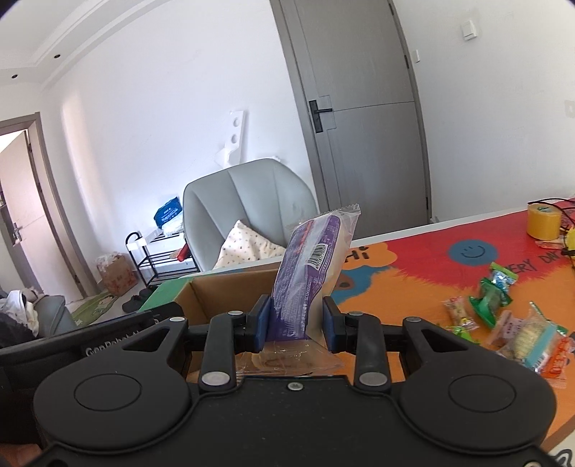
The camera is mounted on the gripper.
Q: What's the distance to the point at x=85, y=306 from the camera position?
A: Depth: 202.3 cm.
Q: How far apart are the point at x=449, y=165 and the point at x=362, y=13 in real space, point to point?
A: Roughly 123.1 cm in a straight line.
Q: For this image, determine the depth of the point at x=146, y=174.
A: Close to 191.2 cm.
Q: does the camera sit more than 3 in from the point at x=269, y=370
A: yes
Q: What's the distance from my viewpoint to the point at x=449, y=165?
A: The camera is 143.1 cm from the point at x=449, y=165.
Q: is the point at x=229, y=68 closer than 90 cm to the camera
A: no
